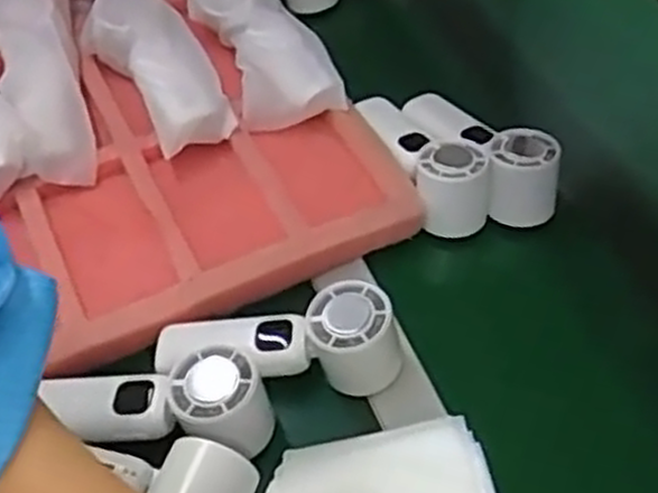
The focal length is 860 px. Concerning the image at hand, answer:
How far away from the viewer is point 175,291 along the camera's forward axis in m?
0.584

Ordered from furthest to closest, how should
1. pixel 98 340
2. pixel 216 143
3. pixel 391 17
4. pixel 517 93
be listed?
pixel 391 17 > pixel 517 93 > pixel 216 143 > pixel 98 340

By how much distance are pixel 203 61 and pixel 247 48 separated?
0.038 m

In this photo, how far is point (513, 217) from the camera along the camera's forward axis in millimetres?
640

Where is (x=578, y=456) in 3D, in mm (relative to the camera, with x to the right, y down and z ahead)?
(181, 152, 620)

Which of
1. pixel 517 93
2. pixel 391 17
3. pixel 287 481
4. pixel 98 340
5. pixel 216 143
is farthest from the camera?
pixel 391 17

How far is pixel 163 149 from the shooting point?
0.658 metres

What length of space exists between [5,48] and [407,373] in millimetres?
408

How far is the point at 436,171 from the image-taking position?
2.037 feet

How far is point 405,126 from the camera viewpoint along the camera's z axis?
696mm

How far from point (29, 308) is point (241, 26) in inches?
16.30

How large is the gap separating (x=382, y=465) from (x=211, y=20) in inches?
16.55

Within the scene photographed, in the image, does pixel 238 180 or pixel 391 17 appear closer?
pixel 238 180

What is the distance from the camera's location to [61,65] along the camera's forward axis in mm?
668

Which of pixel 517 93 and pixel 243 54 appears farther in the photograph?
pixel 517 93

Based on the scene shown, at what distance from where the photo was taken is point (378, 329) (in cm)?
53.2

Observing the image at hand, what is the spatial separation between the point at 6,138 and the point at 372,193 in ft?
0.882

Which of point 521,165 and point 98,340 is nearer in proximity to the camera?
point 98,340

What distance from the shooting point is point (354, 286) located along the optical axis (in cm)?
54.8

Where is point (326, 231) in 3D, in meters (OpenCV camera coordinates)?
(-0.002, -0.011, 0.608)

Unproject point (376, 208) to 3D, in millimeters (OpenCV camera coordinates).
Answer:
(34, -27, 621)

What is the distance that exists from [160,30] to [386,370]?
0.334 metres

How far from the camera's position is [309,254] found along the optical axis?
599 mm
